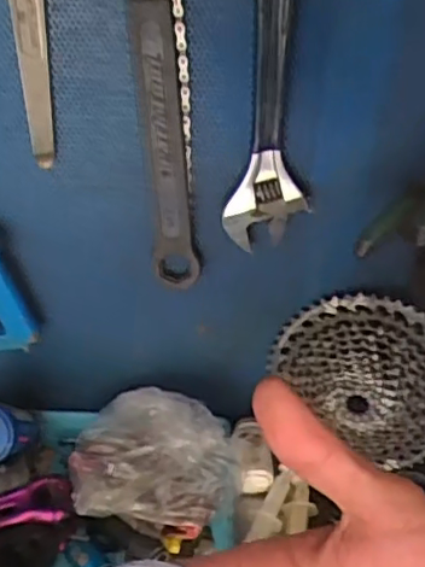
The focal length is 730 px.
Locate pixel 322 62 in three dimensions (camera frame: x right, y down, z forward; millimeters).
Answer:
(95, -190, 644)

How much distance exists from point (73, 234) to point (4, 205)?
2.57 inches

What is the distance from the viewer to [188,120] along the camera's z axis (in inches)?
24.32

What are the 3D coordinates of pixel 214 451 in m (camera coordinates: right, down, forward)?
(0.002, 0.164, 0.699)

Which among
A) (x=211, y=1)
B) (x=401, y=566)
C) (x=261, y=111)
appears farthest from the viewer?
(x=261, y=111)

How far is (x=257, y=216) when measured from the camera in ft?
2.151

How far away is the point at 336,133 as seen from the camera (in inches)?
27.92

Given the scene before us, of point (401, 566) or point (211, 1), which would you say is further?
point (211, 1)

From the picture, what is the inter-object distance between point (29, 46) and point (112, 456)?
365 mm

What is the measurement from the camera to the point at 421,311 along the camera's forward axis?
0.696 meters

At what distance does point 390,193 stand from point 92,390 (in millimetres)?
370

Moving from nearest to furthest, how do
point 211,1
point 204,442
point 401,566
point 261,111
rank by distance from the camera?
point 401,566, point 211,1, point 261,111, point 204,442

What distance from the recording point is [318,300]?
0.721m

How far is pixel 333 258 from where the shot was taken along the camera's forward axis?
0.694m

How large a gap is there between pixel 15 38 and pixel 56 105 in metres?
0.062

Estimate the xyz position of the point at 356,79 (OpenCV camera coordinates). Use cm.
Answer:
(13.2, -18.6, 68.0)

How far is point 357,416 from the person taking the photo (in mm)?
710

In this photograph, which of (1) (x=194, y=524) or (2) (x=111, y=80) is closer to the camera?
(2) (x=111, y=80)

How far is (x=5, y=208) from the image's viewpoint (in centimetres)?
66.0

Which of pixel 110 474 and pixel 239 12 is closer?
pixel 239 12

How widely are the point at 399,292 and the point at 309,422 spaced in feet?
1.593

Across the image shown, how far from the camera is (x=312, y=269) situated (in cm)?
70.2

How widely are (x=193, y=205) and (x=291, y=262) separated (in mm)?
109
